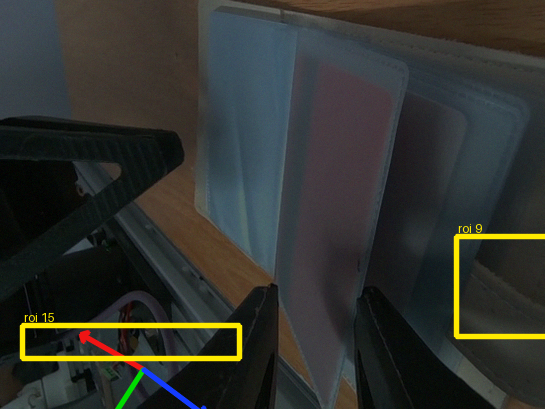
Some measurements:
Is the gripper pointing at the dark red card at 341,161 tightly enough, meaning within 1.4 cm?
no

